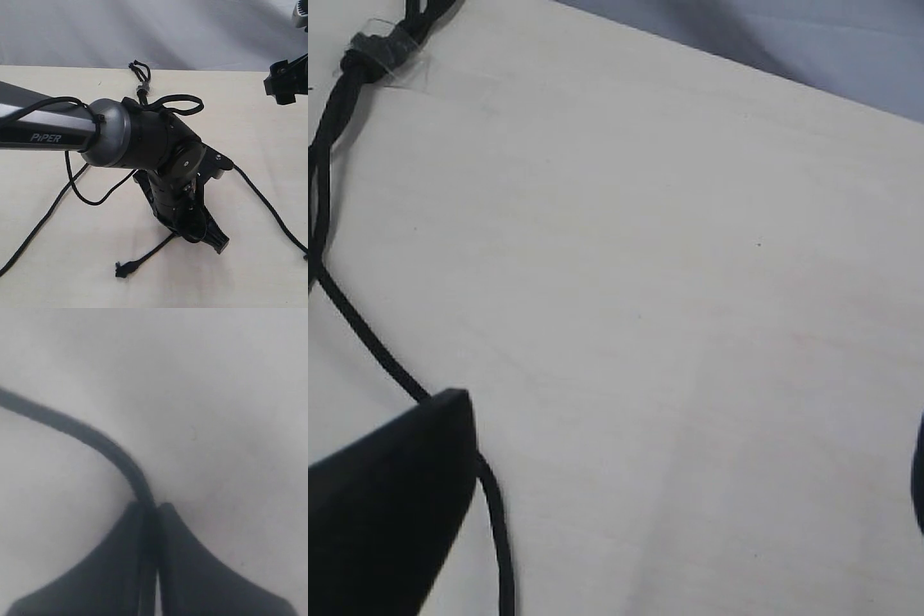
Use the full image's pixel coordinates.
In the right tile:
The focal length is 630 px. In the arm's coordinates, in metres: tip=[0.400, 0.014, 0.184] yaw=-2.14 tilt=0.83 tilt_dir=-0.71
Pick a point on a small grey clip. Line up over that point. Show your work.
Small grey clip: pixel (381, 47)
Where the gripper would land: (608, 545)
Gap right in the image: about -0.159 m
Gap up in the image: about 0.286 m
Image right, in the arm's axes = (cos(yaw), sin(yaw)) = (cos(-2.14), sin(-2.14)) = (-0.539, -0.842)
Image up, in the arm's axes = (-sin(yaw), cos(yaw)) = (0.842, -0.539)
Move = gap right * image right + gap up * image up = -0.159 * (-0.539, -0.842) + 0.286 * (0.842, -0.539) = (0.327, -0.020) m
New position = tip + move = (0.400, 0.014) + (0.327, -0.020) = (0.727, -0.006) m
Distance to move = sqrt(0.327^2 + (-0.020)^2) = 0.328 m
Lined up to begin with (within 0.02 m)? 0.328 >= 0.02, so no
